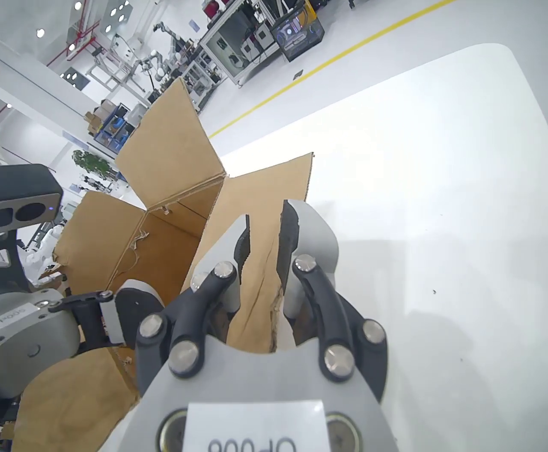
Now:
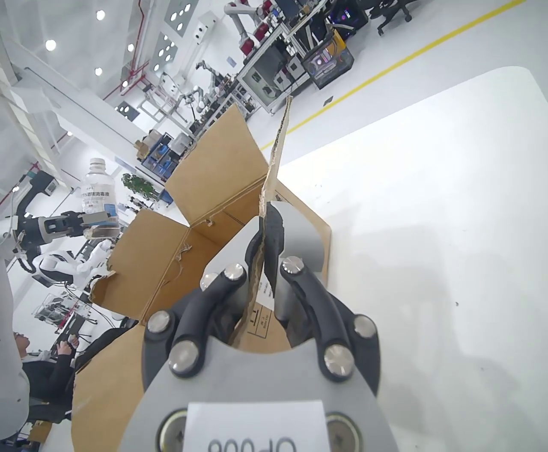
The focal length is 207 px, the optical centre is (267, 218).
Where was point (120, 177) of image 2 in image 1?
[70, 155]
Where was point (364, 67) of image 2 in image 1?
[335, 40]
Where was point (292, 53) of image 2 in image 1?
[260, 19]
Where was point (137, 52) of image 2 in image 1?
[85, 11]
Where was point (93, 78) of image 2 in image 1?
[35, 41]
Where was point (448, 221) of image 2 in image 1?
[421, 205]
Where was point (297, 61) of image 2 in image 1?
[266, 29]
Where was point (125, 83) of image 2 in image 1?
[72, 46]
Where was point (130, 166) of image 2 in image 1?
[81, 142]
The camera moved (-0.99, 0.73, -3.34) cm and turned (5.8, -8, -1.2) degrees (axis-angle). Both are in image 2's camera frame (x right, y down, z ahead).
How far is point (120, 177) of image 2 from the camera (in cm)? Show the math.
In image 1: (70, 155)
Lens distortion: too large to triangulate
Depth by eye ≈ 621.0 cm
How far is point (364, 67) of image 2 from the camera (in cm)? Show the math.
In image 1: (335, 40)
Lens distortion: too large to triangulate
Depth by eye ≈ 203.6 cm
